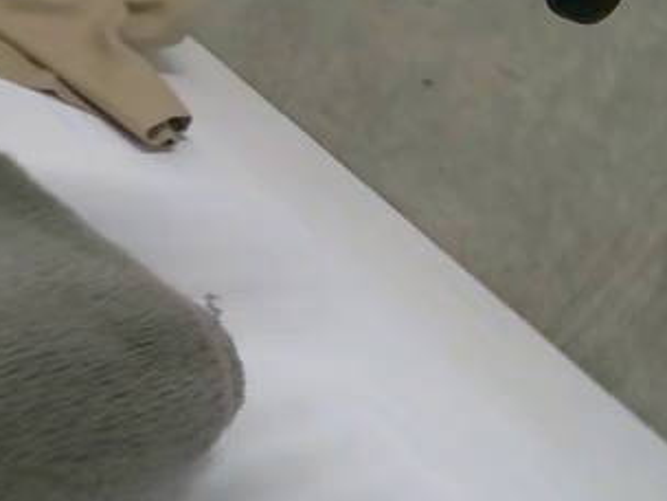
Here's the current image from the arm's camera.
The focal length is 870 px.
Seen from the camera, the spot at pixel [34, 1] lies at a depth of 557 mm.
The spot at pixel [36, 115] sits 467 mm from the camera.
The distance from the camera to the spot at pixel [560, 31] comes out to 669 mm.
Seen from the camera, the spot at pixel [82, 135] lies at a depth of 482 mm.
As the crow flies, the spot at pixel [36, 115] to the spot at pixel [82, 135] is 29 mm.
